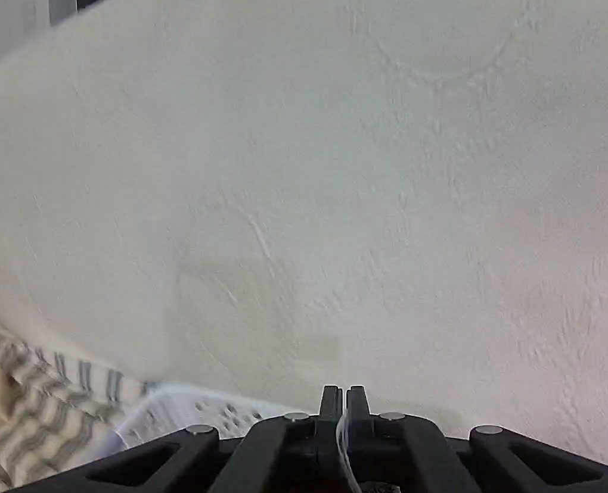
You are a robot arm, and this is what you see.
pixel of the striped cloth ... x=52, y=398
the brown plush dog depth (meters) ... Brown plush dog not visible.
